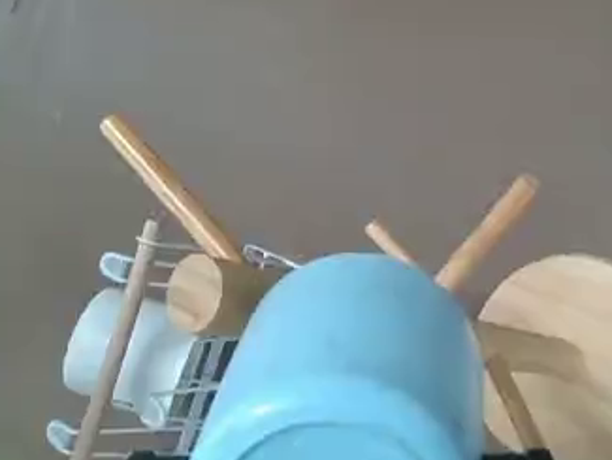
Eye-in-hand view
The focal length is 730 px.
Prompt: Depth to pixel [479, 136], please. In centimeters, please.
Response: 56.0

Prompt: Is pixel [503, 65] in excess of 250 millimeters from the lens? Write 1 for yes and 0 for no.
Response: 1

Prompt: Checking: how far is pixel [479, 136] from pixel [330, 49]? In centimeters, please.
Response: 18.6

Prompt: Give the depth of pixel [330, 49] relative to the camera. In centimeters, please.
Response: 67.6

